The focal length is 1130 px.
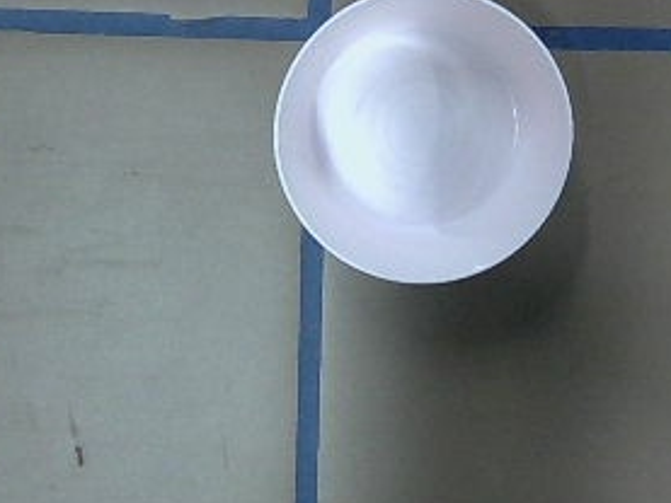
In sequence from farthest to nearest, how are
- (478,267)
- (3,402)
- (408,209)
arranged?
(3,402) > (408,209) > (478,267)

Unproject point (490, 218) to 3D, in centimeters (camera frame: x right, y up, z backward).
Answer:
(6.6, 1.4, -47.9)

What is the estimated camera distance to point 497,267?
50.5 cm

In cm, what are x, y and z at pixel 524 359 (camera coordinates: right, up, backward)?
(8.6, -4.9, -51.4)

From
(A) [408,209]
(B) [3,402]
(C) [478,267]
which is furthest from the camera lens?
(B) [3,402]

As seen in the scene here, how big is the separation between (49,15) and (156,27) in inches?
1.78

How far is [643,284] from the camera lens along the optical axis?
0.504 metres

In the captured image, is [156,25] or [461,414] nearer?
[156,25]

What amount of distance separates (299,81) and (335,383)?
0.144 m

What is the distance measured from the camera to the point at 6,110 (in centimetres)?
49.9

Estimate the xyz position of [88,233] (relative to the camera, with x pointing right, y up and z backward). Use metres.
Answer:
(-0.109, 0.008, -0.510)

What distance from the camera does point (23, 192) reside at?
0.507m

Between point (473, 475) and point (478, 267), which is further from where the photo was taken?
point (473, 475)

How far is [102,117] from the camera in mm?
498

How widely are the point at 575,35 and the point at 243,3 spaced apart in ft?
0.471

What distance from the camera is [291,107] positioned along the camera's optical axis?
1.514 ft

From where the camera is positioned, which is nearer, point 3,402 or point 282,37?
point 282,37

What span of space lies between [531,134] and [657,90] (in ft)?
0.208

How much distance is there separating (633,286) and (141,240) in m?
0.221

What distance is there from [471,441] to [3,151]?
24.6 cm

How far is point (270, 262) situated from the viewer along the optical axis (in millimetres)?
509

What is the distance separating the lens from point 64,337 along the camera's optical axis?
1.711 ft

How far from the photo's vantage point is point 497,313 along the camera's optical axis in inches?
20.08
